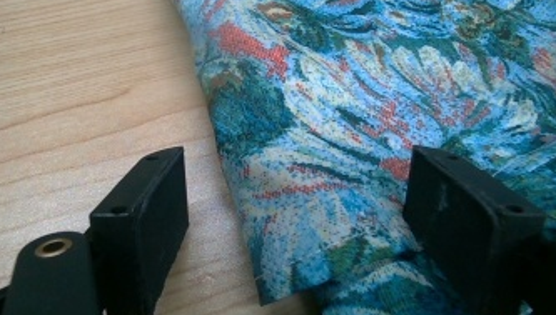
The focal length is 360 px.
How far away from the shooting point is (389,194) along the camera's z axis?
0.093 m

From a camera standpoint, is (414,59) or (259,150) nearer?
(259,150)

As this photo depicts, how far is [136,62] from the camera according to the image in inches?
5.33

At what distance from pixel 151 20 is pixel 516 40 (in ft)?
0.496

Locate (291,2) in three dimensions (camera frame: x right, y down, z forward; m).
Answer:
(0.005, -0.056, 0.131)

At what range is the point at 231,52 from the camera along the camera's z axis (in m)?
0.098

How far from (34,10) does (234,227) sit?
0.126m

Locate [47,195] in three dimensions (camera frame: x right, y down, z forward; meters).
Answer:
(-0.069, 0.011, 0.104)

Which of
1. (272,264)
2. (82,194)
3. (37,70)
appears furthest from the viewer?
(37,70)

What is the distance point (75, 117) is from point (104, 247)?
0.242 feet

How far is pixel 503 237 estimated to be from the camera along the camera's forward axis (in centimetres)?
6.6

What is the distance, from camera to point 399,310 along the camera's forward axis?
77 millimetres

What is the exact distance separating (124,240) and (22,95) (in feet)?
0.304

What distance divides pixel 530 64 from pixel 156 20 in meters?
0.150

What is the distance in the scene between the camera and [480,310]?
0.230 ft

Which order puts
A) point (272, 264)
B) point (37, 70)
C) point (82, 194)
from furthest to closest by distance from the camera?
1. point (37, 70)
2. point (82, 194)
3. point (272, 264)

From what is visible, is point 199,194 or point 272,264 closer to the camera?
point 272,264

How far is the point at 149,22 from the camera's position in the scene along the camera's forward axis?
0.484 ft

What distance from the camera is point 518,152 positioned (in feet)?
0.364

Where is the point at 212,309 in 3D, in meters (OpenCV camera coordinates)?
(-0.017, 0.040, 0.094)

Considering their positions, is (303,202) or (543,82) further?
(543,82)

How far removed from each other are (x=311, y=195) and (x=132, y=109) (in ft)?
0.252

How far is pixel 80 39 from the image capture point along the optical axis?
0.138 m
